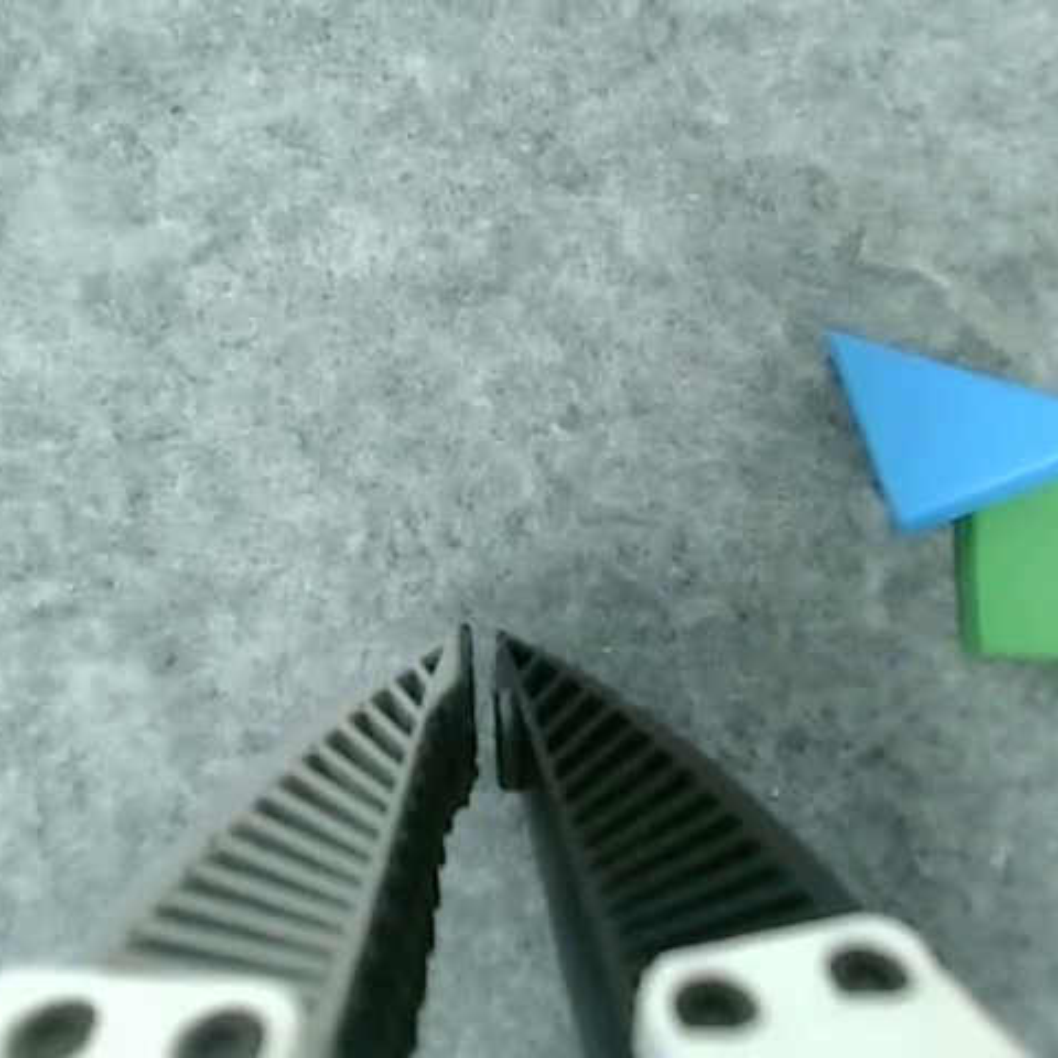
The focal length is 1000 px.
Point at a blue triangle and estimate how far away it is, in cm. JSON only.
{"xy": [973, 430], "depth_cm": 13.6}
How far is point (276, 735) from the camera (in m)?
0.140
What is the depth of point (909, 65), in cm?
16.3
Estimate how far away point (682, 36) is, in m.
0.164
